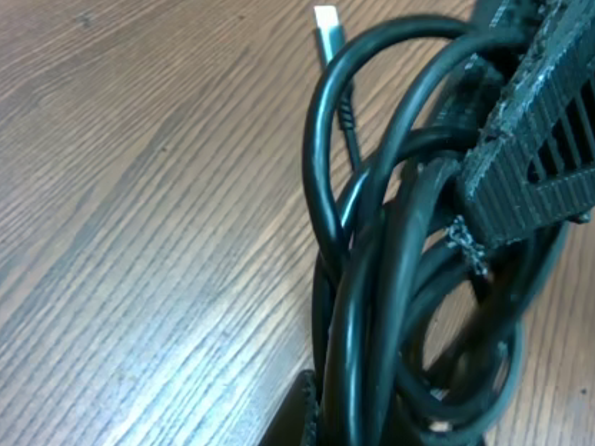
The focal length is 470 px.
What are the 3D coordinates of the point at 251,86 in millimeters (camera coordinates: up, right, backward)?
(119, -39, -413)

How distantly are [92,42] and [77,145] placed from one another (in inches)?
4.28

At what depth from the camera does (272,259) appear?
336 mm

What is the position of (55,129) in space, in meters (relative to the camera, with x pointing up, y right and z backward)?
(0.069, -0.178, -0.367)

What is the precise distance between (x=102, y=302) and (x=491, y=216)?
0.902 ft

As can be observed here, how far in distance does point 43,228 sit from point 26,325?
0.066m

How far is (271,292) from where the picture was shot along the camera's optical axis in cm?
32.4

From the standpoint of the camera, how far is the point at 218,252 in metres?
0.334

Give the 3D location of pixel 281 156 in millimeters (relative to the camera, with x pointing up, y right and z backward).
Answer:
(54, -12, -381)

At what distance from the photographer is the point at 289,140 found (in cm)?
39.0

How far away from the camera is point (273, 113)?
40.2 cm

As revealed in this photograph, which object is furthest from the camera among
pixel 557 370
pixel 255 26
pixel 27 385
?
pixel 255 26

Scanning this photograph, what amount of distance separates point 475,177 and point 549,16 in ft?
0.124

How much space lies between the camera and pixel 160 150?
37.0 centimetres

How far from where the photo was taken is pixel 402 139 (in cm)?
9.4

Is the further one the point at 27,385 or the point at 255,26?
the point at 255,26

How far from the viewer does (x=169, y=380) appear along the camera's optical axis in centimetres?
28.9

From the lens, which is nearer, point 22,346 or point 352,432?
point 352,432

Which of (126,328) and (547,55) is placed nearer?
(547,55)

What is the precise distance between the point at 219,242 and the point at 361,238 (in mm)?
261

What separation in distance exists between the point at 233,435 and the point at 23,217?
0.654 feet

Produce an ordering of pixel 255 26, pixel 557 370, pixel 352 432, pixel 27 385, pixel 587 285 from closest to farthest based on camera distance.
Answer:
1. pixel 352 432
2. pixel 27 385
3. pixel 557 370
4. pixel 587 285
5. pixel 255 26

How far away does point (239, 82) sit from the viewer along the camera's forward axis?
414mm
